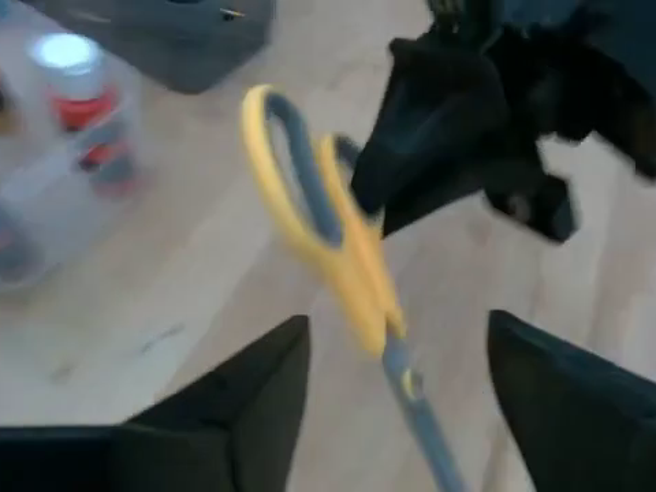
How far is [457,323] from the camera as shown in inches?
11.70

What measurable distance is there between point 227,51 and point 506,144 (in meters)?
0.268

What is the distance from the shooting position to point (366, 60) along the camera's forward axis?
42.7 centimetres

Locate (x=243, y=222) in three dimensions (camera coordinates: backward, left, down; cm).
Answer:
(-31.7, 5.9, -1.7)

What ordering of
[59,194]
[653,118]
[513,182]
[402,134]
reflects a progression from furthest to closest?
1. [59,194]
2. [513,182]
3. [402,134]
4. [653,118]

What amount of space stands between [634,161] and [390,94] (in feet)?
0.329

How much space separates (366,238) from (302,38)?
12.88 inches

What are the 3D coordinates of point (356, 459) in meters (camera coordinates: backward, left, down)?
(-0.246, -0.016, 0.120)

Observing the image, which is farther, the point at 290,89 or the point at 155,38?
the point at 290,89

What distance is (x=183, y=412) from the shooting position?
6.2cm

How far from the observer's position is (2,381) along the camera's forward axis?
246 millimetres

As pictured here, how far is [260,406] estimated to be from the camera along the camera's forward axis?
0.070 metres

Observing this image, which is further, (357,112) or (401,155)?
(357,112)

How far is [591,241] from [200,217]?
0.308 m

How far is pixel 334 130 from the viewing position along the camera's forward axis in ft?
1.224

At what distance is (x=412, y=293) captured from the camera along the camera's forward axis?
0.999ft

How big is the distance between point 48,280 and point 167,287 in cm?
6.9

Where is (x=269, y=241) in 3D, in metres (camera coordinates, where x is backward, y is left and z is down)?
(-0.311, 0.040, -0.003)

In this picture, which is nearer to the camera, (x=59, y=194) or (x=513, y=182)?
(x=513, y=182)

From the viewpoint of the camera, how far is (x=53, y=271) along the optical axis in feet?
0.921

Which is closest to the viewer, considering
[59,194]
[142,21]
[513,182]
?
[513,182]

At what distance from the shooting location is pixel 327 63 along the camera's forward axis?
417mm
